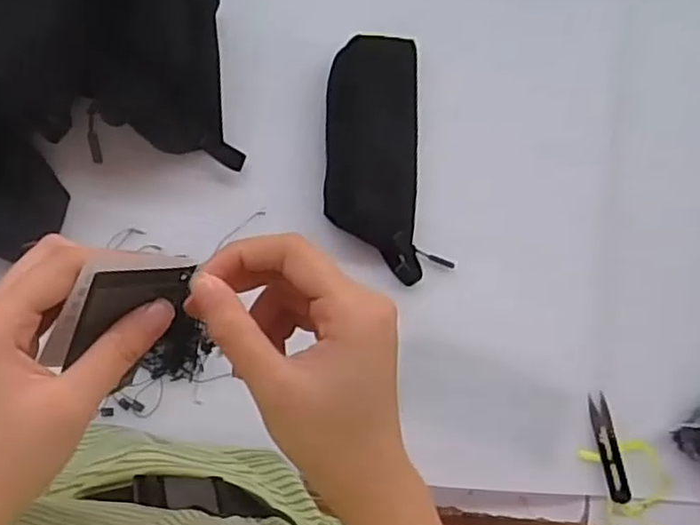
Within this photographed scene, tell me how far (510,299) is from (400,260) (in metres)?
0.194

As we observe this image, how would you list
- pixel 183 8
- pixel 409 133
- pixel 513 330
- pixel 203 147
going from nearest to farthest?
1. pixel 183 8
2. pixel 203 147
3. pixel 409 133
4. pixel 513 330

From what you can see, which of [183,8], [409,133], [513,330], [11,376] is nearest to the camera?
[11,376]

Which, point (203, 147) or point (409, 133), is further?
point (409, 133)

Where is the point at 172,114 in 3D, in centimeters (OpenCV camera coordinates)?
(-14.9, -12.2, 55.9)

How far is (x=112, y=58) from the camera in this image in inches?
20.18

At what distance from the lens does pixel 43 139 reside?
1.767 ft

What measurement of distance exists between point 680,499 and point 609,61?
43.9 cm

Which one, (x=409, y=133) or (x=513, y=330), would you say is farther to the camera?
(x=513, y=330)

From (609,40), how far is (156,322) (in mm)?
623

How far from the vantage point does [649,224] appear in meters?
1.192

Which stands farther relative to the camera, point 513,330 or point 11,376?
point 513,330

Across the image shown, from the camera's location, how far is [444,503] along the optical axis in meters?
0.636

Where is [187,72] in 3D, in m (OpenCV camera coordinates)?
(-0.134, -0.153, 0.554)

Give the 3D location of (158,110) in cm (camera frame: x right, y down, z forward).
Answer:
(-15.8, -12.3, 55.1)

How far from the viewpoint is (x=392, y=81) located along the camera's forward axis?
651 millimetres

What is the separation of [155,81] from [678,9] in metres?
0.959

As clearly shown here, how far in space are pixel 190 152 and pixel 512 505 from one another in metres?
0.436

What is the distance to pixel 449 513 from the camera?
25.17 inches

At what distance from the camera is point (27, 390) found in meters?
0.242

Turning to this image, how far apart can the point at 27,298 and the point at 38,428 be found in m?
0.052

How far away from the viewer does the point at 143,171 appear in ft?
1.892

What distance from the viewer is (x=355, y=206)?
627mm
